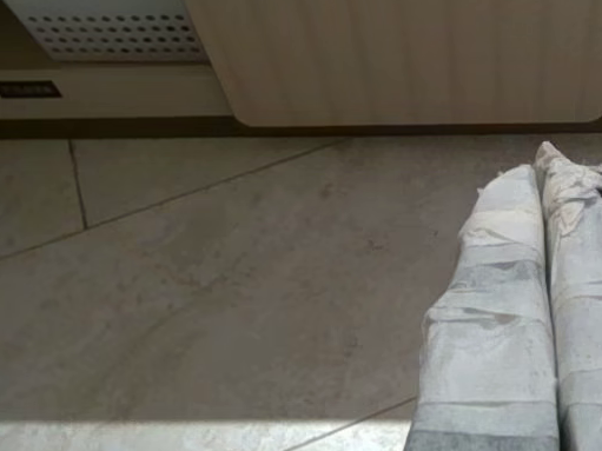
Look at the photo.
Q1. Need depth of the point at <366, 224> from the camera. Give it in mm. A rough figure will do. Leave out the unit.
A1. 826

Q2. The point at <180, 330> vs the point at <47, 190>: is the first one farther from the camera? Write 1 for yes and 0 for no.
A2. 0

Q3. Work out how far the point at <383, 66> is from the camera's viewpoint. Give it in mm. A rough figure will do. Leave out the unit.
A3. 758

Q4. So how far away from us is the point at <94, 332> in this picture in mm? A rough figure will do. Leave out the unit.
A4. 830

